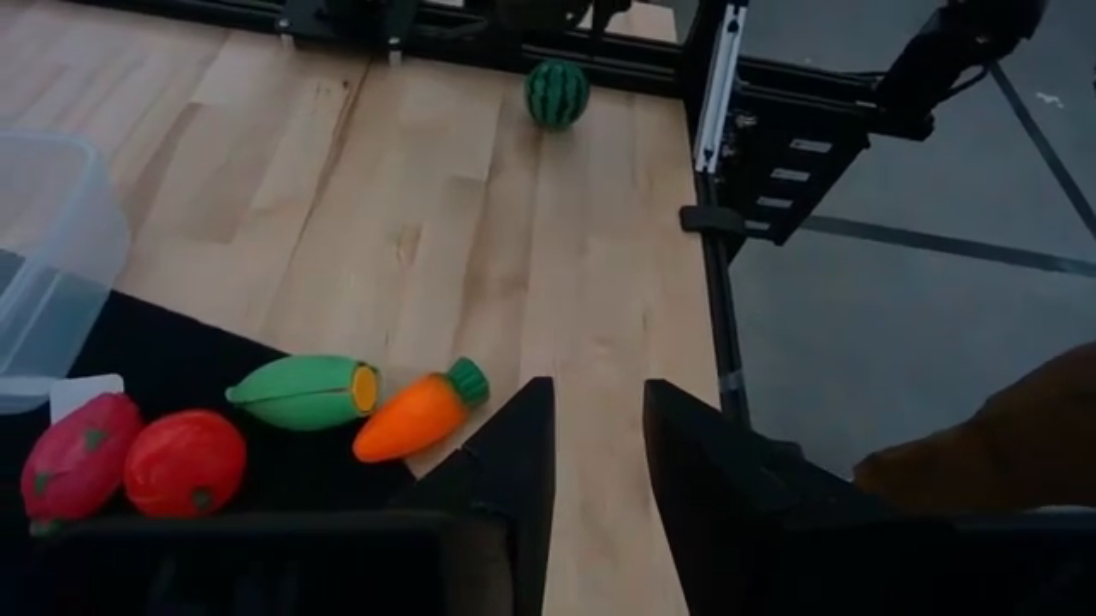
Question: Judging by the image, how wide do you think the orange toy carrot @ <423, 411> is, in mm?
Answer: 37 millimeters

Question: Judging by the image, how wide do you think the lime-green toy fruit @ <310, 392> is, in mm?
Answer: 44 millimeters

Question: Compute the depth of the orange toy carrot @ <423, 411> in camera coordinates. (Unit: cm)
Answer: 34.2 centimeters

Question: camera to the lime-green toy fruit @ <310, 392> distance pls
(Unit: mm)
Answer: 322 millimeters

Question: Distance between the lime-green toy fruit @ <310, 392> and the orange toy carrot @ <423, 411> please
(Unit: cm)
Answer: 6.6 centimeters

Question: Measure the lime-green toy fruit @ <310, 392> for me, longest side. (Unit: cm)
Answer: 9.2 centimeters

